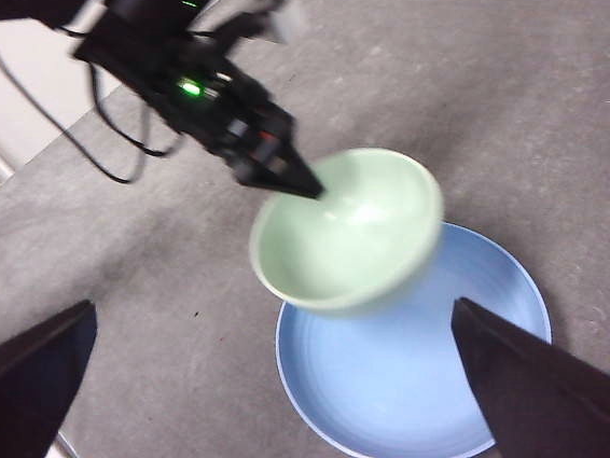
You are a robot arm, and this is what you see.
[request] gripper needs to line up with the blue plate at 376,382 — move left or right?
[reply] right
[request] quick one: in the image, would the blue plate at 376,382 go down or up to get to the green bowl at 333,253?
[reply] up
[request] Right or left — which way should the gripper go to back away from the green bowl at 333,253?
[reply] left
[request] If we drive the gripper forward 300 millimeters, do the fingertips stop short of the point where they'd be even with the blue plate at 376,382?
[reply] nope
